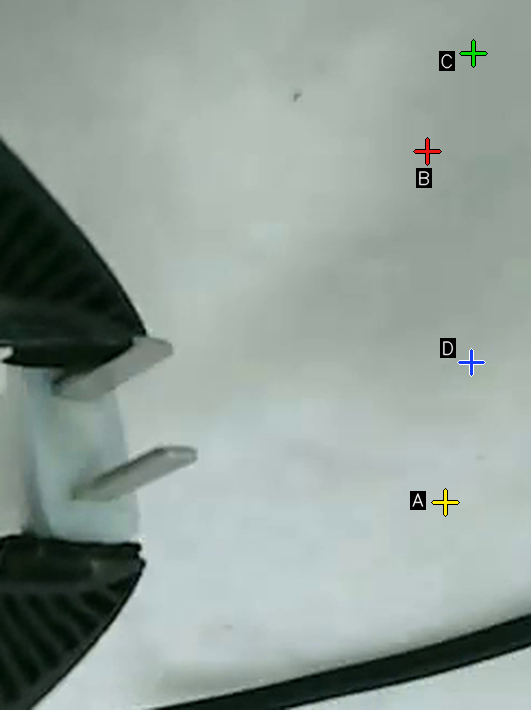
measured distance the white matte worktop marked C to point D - 49 mm
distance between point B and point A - 57 mm
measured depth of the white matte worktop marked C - 166 mm
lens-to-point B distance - 167 mm
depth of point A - 158 mm
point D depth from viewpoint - 160 mm
